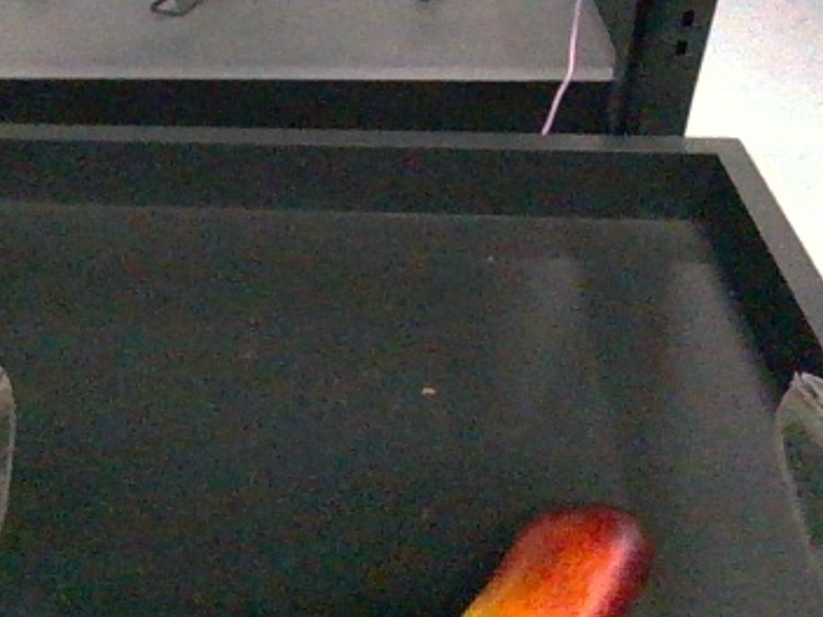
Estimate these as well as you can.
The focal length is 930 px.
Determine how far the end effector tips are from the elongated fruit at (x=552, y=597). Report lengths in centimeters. 41.2
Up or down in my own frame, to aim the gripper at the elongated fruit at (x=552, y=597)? down
